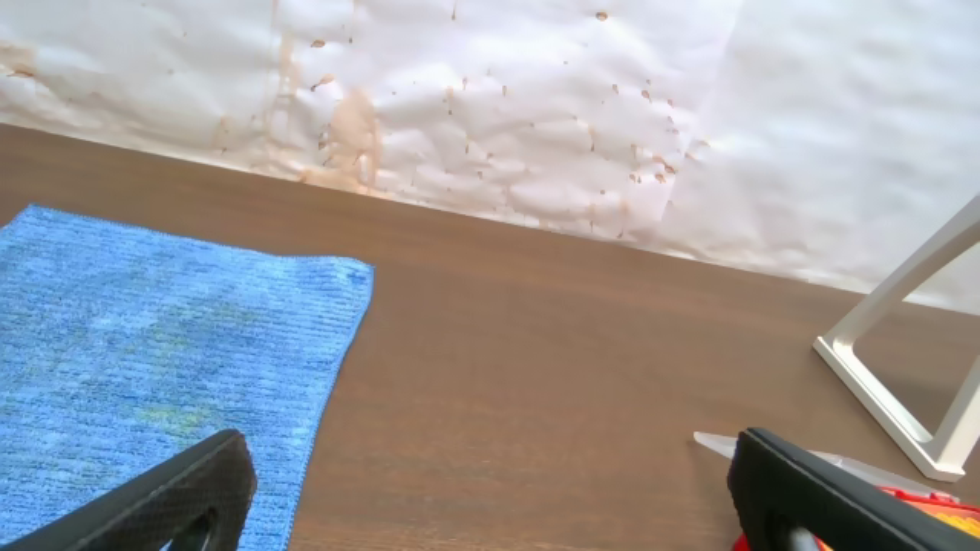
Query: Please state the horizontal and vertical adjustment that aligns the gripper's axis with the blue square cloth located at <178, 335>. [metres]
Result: Left: 0.217 metres and down: 0.111 metres.
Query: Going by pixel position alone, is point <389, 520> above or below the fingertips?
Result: Below.
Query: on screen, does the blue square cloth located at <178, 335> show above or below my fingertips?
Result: Above.
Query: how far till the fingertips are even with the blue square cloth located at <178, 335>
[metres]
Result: 0.197 metres.
